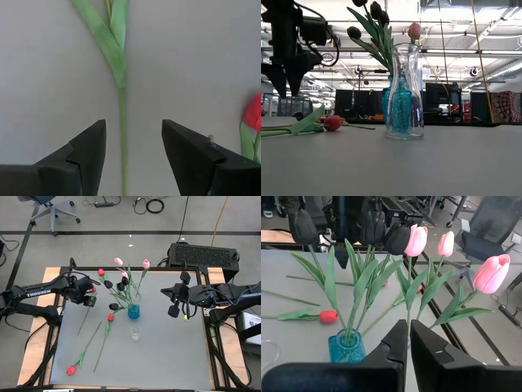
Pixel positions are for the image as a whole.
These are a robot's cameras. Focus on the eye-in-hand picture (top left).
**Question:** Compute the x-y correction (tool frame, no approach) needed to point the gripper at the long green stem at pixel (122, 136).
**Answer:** 0.6 cm left, 5.0 cm down

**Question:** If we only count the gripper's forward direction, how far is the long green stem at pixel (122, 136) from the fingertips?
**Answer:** approx. 7.3 cm

